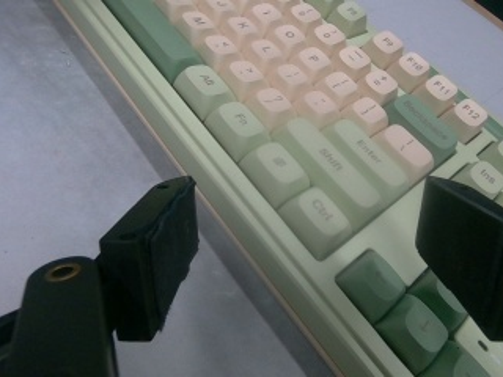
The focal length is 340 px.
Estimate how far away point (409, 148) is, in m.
0.147
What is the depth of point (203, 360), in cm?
10.9
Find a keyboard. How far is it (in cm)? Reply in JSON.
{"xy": [307, 117], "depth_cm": 14.6}
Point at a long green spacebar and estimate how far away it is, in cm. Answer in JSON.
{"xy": [164, 44], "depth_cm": 14.3}
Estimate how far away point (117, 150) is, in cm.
14.1
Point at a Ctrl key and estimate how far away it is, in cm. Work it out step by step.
Location: (310, 212)
Edge pixels: (296, 196), (337, 246)
Apparent size = sqrt((337 - 296)^2 + (246 - 196)^2) = 65 px
Real size ≈ 2.2 cm
Distance from the camera = focal length * real size / apparent size = 340 * 2.2 / 65 = 11.5 cm
